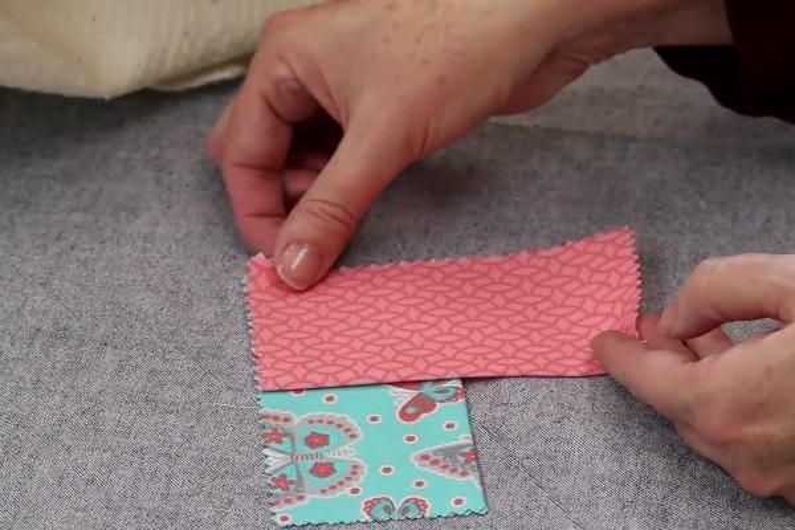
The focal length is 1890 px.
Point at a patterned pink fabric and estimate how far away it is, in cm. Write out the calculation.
Pixel: (445, 317)
Edges: (255, 338), (639, 293)
Apparent size = √((639 − 255)² + (338 − 293)²) = 387 px
Physical size ≈ 12.1 cm
Depth = focal length × physical size ÷ apparent size = 1890 × 12.1 ÷ 387 = 59.1 cm
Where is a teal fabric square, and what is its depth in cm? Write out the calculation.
Pixel: (370, 453)
Edges: (264, 453), (473, 453)
Apparent size = 473 − 264 = 209 px
Physical size ≈ 6.1 cm
Depth = focal length × physical size ÷ apparent size = 1890 × 6.1 ÷ 209 = 55.2 cm
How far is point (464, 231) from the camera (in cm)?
62.8
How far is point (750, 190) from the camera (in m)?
0.64
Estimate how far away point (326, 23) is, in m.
0.62
